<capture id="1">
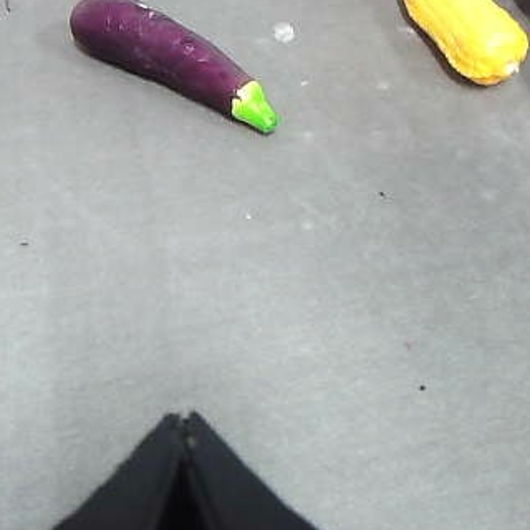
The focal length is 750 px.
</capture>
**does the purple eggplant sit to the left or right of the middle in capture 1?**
left

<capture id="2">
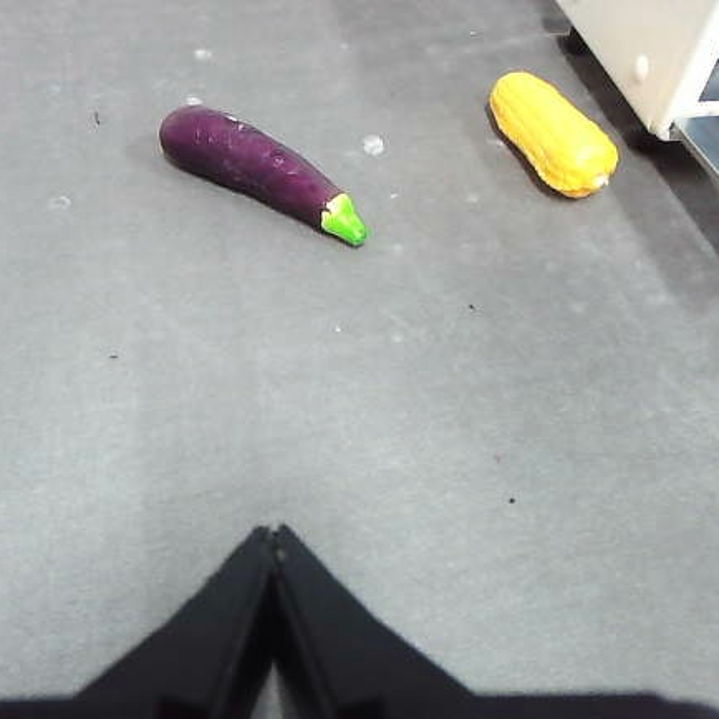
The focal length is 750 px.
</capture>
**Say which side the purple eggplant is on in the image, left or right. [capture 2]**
left

